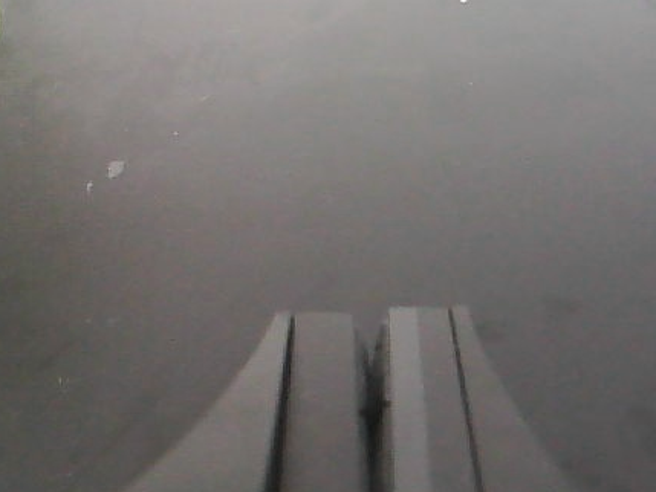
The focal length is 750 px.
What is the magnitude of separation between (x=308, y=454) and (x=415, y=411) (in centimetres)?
1.4

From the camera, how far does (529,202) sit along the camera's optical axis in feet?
1.125

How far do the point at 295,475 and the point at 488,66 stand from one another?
389 mm

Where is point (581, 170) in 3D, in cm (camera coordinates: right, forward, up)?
(12.2, 35.7, 3.6)

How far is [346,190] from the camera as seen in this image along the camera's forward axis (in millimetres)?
361

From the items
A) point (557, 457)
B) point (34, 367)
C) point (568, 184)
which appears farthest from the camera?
point (568, 184)

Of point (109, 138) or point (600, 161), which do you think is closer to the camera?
point (600, 161)

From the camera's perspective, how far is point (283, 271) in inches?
12.73

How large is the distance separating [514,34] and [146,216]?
0.260 meters

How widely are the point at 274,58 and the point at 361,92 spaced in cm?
7.1

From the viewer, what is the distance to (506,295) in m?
0.301

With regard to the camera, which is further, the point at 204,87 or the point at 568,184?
the point at 204,87

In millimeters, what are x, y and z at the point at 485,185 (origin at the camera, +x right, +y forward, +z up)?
(75, 355, 29)

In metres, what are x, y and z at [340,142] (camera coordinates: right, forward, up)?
(0.006, 0.391, 0.054)

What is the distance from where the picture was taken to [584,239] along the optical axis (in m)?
0.322

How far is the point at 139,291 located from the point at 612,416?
7.43 inches

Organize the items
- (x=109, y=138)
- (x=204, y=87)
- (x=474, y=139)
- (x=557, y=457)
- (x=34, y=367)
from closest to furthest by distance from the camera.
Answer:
(x=557, y=457) → (x=34, y=367) → (x=474, y=139) → (x=109, y=138) → (x=204, y=87)

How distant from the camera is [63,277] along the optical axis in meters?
0.332

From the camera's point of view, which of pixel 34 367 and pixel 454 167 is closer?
pixel 34 367

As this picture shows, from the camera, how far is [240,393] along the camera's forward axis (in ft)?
0.314

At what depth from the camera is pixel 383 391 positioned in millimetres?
99

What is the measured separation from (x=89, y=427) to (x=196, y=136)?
7.08 inches

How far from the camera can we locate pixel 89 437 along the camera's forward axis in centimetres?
27.0
